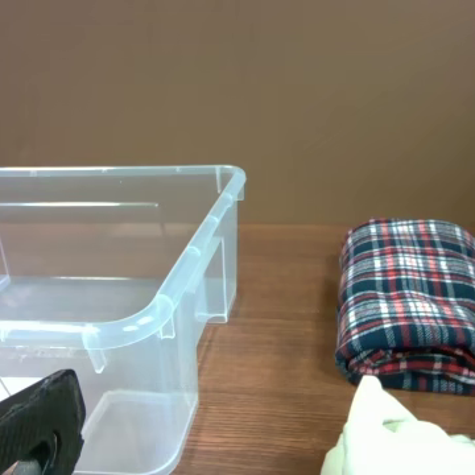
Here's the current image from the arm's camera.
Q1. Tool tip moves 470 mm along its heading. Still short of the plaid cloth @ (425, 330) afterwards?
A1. No.

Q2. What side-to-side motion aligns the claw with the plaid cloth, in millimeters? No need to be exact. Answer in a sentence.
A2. It comes to 94 mm to the right.

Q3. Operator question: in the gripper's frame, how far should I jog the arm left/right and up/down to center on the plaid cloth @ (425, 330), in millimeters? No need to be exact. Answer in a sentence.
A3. It's 94 mm to the right and 128 mm down in the gripper's frame.

